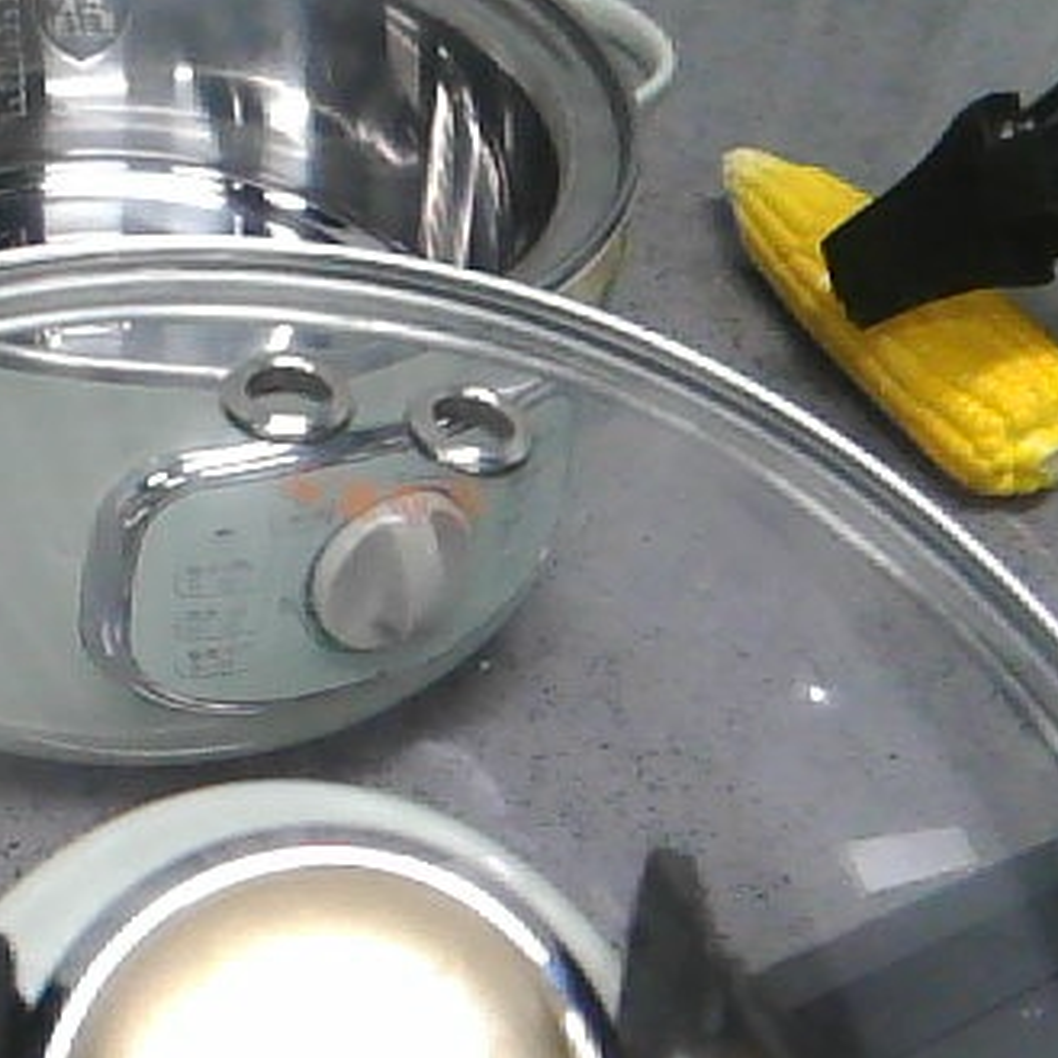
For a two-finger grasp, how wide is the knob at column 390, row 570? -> 0.038 metres
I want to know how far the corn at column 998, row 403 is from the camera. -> 0.493 metres
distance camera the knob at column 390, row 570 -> 0.335 metres
